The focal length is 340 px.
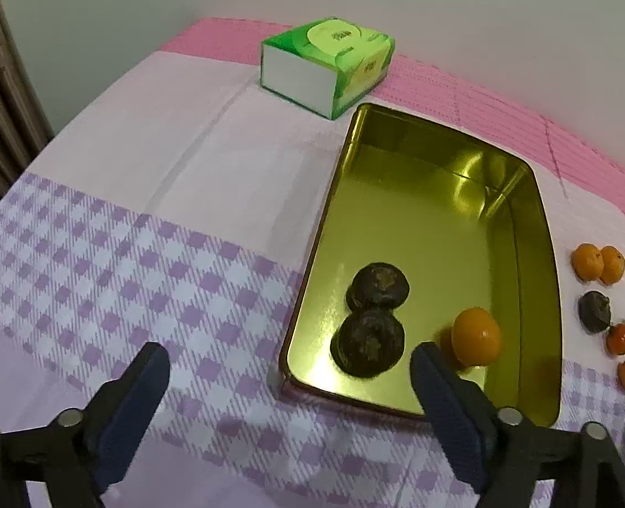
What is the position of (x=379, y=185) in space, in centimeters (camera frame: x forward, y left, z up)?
(28.9, -5.9, 5.9)

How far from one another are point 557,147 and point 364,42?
319 mm

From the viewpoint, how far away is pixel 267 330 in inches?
8.36

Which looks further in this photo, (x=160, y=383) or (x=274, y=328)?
(x=274, y=328)

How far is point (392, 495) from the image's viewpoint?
16.6 cm

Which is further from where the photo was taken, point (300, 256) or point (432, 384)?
point (300, 256)

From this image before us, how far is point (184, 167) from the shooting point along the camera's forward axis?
0.896ft

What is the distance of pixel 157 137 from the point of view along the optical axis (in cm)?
29.1

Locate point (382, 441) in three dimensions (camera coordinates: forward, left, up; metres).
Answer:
(0.185, -0.044, -0.114)

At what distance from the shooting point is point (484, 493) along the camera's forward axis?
0.05 metres

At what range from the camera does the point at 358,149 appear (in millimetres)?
307

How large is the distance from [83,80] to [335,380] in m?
0.89

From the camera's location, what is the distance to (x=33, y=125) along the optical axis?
746 millimetres

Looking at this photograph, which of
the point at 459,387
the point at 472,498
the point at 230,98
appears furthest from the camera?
the point at 230,98

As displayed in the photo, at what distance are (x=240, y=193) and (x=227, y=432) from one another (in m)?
0.17

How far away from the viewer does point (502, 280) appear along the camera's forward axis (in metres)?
0.26

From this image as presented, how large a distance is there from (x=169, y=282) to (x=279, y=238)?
0.276 feet

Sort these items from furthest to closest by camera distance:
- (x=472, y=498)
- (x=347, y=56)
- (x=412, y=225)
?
1. (x=347, y=56)
2. (x=412, y=225)
3. (x=472, y=498)

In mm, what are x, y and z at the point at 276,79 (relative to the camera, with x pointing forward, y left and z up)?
(329, 35, 185)

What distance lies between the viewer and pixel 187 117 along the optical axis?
1.015 ft

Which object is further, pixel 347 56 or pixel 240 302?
pixel 347 56

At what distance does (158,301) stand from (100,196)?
11.9cm

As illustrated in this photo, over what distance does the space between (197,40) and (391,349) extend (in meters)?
0.47
